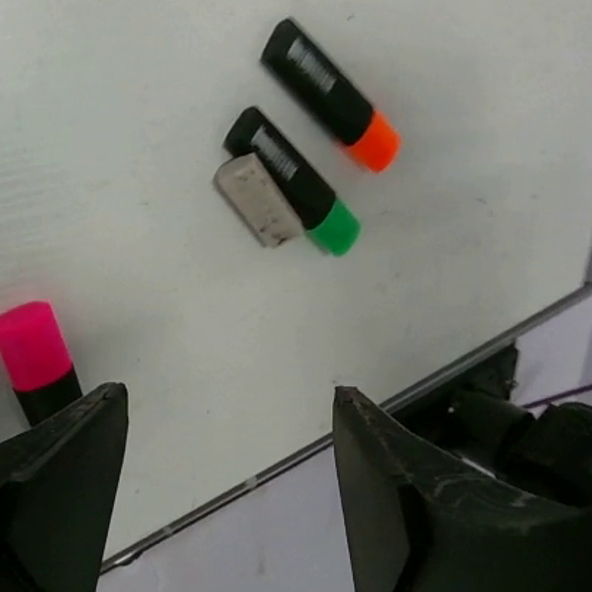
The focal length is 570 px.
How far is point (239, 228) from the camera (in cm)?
30.6
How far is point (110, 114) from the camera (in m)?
0.241
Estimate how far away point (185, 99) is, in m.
0.261
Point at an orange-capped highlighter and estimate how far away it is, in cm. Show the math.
Pixel: (293, 57)
Edge pixels: (313, 114), (348, 81)
Size in the image = √((348 - 313)² + (114 - 81)²) = 48 px
True size ≈ 2.5 cm
Distance = focal length · true size / size in the image = 570 · 2.5 / 48 = 29.7 cm
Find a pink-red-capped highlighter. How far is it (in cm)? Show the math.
Pixel: (28, 336)
Edge pixels: (8, 372), (68, 349)
Size in the image = √((68 - 8)² + (372 - 349)²) = 64 px
True size ≈ 2.6 cm
Distance = focal length · true size / size in the image = 570 · 2.6 / 64 = 23.2 cm
